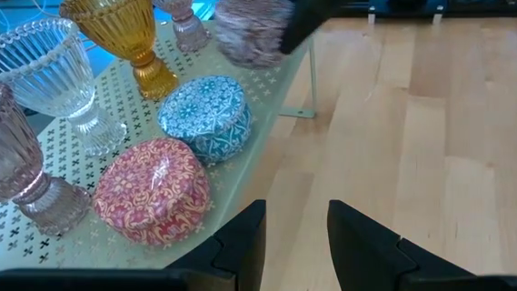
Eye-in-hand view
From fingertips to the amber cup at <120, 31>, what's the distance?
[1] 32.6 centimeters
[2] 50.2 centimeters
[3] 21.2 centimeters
[3]
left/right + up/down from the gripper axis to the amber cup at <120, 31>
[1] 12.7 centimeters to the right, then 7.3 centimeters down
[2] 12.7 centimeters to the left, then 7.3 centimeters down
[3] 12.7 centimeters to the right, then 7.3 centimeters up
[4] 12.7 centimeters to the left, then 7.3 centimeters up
[4]
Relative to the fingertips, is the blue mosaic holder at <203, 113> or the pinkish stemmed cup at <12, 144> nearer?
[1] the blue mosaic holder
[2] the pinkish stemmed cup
[1]
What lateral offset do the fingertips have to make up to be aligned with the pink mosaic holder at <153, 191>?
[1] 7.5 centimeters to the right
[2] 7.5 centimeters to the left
[2]
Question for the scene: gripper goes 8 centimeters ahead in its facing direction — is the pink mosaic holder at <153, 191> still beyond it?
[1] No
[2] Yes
[1]
